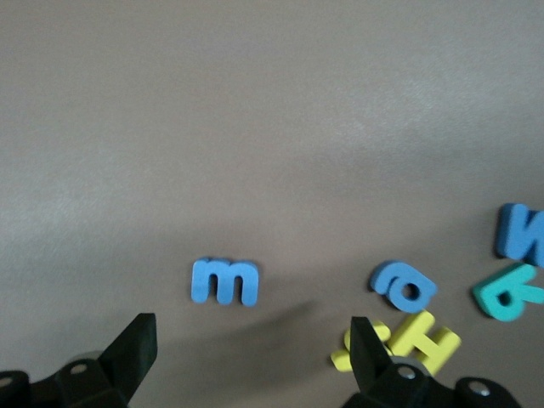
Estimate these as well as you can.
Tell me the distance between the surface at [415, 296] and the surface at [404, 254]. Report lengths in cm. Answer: approx. 2.4 cm
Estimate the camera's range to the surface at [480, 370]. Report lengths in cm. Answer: approx. 19.9 cm
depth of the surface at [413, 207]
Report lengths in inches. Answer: approx. 7.5 in
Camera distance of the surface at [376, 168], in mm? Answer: approx. 189 mm
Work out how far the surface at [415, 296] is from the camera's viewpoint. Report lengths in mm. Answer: approx. 189 mm
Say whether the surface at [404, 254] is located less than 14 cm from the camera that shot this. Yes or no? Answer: no
